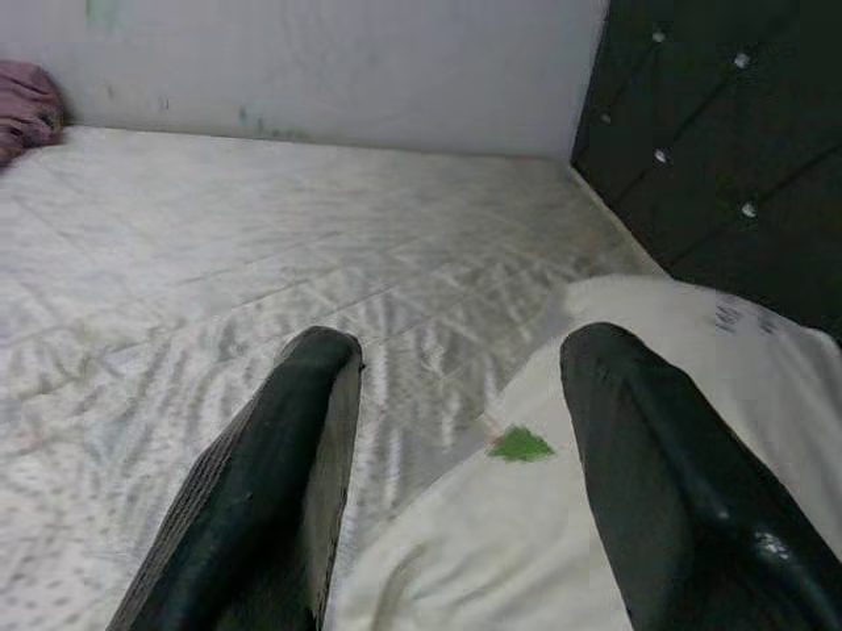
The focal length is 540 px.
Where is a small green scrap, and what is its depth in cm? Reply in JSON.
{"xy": [524, 444], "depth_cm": 42.1}
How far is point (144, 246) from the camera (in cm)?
86.7
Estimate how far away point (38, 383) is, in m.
0.608
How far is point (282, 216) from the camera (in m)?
1.000
